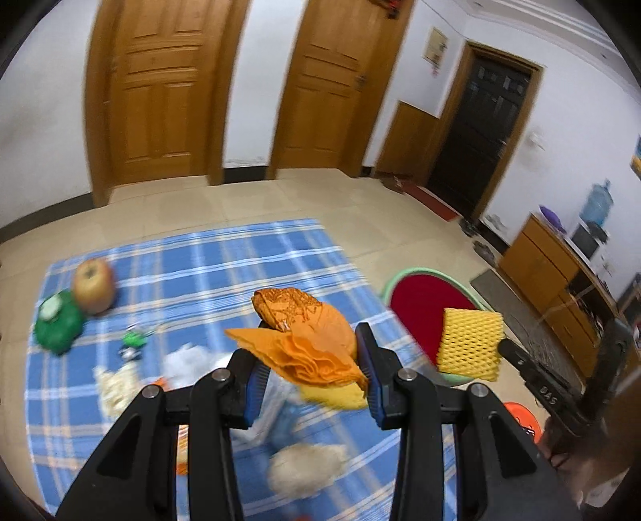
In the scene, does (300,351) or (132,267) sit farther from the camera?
(132,267)

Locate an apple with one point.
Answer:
(93,285)

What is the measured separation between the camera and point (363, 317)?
33.5 centimetres

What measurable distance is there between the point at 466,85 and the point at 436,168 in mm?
1173

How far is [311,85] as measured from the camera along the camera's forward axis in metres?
1.616

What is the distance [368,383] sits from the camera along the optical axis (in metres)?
0.081

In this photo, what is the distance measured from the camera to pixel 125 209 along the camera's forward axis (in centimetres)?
121.3

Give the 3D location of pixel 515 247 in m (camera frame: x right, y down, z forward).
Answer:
(1.551, -0.138, 1.474)

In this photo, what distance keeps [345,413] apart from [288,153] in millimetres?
2125

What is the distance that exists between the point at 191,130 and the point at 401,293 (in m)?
1.774

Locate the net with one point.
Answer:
[471,343]

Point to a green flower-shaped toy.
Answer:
(56,321)

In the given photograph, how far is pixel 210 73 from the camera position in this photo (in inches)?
46.45

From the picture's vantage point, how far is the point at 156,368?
208 millimetres

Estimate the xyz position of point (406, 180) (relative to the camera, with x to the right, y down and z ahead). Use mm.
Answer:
(1070, -1021, 2725)

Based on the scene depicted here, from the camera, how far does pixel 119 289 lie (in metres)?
0.261

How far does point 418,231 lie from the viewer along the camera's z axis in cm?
180.4

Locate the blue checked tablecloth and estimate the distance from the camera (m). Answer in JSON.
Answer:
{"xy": [200, 277], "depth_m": 0.319}

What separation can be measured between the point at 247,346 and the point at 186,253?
0.319m

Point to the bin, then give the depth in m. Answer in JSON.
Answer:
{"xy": [417, 297], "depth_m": 0.498}

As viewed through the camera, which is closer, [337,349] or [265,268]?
[337,349]

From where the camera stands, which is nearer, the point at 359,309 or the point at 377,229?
the point at 359,309

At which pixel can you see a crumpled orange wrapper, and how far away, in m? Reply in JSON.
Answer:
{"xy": [305, 337], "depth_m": 0.087}
